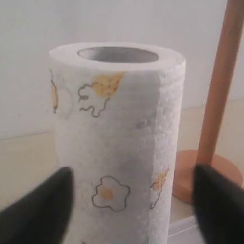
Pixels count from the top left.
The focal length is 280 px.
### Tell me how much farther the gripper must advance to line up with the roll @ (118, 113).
34 mm

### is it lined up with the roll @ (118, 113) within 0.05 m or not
yes

